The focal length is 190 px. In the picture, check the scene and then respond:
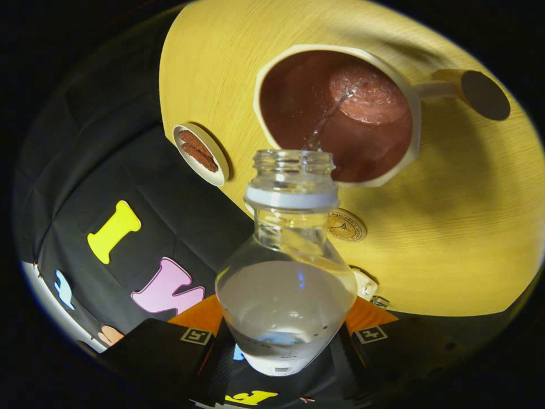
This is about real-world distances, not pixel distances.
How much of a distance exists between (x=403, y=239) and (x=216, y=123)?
429 mm

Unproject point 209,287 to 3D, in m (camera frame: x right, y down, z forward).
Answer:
(-0.245, 0.355, 0.608)

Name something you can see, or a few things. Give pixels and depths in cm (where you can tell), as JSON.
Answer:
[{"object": "clear bottle", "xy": [286, 284]}, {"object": "small dish", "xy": [201, 154], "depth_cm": 43.3}, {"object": "round coaster", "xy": [347, 225], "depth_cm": 32.0}, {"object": "cup", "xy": [394, 170], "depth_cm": 9.4}, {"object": "yellow table", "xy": [456, 238]}]

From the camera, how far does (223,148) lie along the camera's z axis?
0.397 metres

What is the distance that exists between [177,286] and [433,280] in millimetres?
802

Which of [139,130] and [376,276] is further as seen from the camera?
[139,130]

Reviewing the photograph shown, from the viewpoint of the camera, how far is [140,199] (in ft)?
2.128

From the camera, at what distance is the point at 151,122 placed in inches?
27.68

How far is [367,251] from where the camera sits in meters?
0.352

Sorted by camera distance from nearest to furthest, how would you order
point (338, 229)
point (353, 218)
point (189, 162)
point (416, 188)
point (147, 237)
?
1. point (416, 188)
2. point (353, 218)
3. point (338, 229)
4. point (189, 162)
5. point (147, 237)

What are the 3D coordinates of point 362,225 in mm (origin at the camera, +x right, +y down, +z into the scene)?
(156, 41, 294)

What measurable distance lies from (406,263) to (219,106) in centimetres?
50.1

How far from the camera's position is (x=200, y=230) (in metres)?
0.675

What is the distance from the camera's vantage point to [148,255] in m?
0.586

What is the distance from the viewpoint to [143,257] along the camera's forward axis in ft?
1.892

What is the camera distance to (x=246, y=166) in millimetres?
403

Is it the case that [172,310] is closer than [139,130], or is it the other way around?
[172,310]

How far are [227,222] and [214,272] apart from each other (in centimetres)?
22.6
